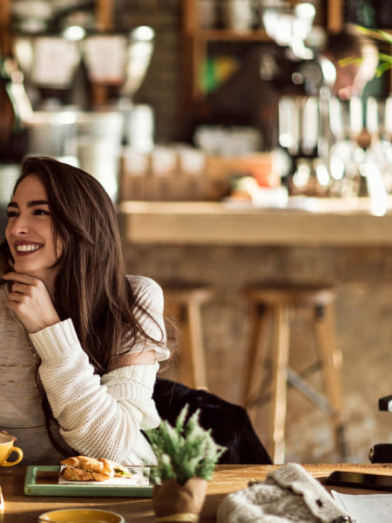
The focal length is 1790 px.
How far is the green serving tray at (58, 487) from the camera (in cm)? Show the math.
Endpoints: (24, 481), (149, 482)
Actual size ≈ 21.7 cm
Apparent size = √((149 − 24)² + (482 − 481)²) = 125 px
Depth = focal length × actual size / apparent size = 1790 × 21.7 / 125 = 310.7 cm
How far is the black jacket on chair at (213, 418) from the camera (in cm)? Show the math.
Endpoints: (157, 379), (270, 464)
Actual size ≈ 28.6 cm
Apparent size = √((270 − 157)² + (464 − 379)²) = 141 px
Depth = focal length × actual size / apparent size = 1790 × 28.6 / 141 = 363.1 cm
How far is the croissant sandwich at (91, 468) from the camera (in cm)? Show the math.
Endpoints: (61, 473), (130, 473)
Actual size ≈ 12.1 cm
Apparent size = 130 − 61 = 69 px
Depth = focal length × actual size / apparent size = 1790 × 12.1 / 69 = 313.9 cm
